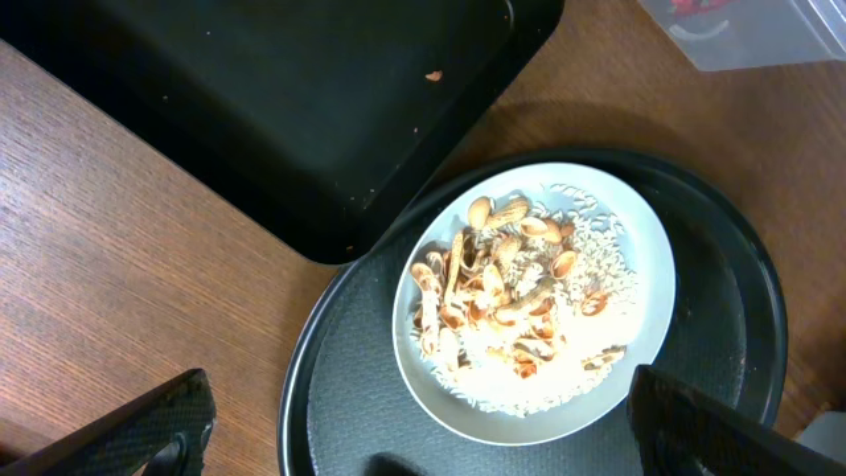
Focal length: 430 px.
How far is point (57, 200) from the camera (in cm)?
22.1
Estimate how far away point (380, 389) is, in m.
0.279
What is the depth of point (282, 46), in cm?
22.3
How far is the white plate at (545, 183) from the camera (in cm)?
27.2
